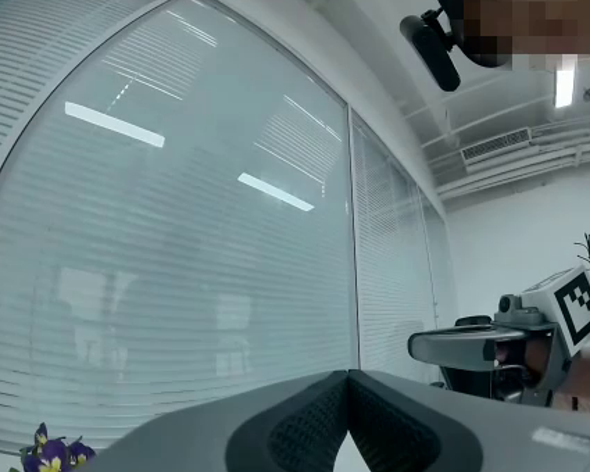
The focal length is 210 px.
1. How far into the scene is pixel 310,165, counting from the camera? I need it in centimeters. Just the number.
82.2
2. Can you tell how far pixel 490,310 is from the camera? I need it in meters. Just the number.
1.606
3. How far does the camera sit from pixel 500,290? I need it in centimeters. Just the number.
159.1
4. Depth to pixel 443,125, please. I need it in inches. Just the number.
77.8
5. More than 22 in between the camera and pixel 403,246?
Yes
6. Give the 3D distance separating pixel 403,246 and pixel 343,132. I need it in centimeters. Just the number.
76.2
